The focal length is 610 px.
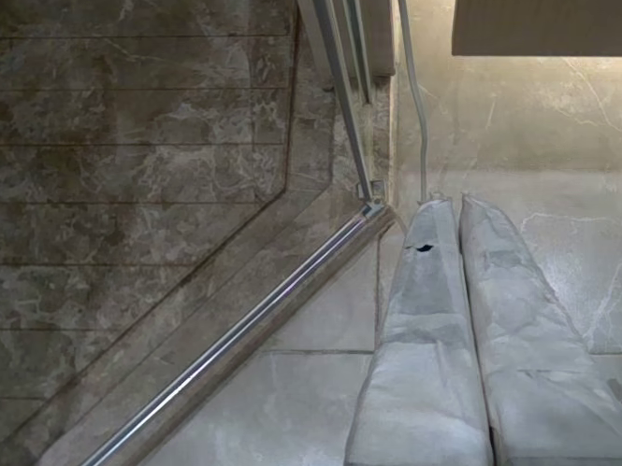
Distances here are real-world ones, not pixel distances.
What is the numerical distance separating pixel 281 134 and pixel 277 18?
178mm

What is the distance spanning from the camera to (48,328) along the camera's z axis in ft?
2.552

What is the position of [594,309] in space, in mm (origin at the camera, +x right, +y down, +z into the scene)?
(349, 95, 695)

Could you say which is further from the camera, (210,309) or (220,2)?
(220,2)

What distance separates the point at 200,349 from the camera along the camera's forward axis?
0.733m

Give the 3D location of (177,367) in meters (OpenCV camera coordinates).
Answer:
(-0.154, 0.160, 0.732)

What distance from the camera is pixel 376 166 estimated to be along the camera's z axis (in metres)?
0.738

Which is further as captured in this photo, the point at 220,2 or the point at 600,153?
the point at 220,2

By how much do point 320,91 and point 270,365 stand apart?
1.140 ft

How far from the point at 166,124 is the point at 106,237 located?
0.169m

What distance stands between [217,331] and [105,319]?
0.462 ft

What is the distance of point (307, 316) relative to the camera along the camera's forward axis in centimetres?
75.2

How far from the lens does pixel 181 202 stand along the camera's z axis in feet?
2.634

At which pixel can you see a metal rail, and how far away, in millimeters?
[193,374], 717 millimeters

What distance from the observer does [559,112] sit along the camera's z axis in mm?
770

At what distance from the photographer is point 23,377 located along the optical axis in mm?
766

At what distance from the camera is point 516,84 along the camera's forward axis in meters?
0.790
